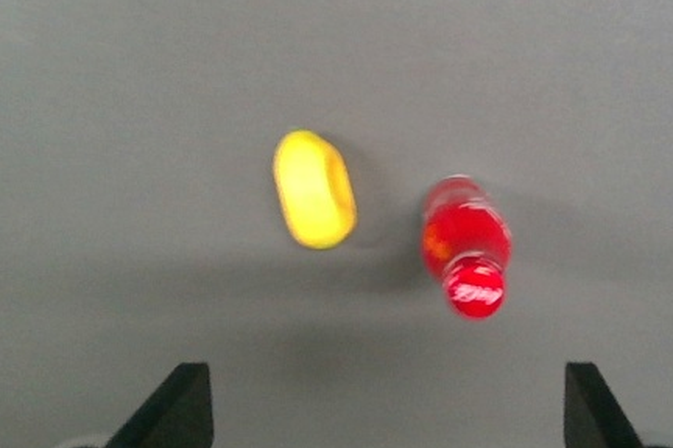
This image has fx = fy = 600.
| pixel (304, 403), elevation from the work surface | 0.0cm. |
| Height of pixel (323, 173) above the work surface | 4.3cm. |
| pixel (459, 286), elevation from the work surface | 18.2cm. |
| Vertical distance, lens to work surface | 43.9cm. |
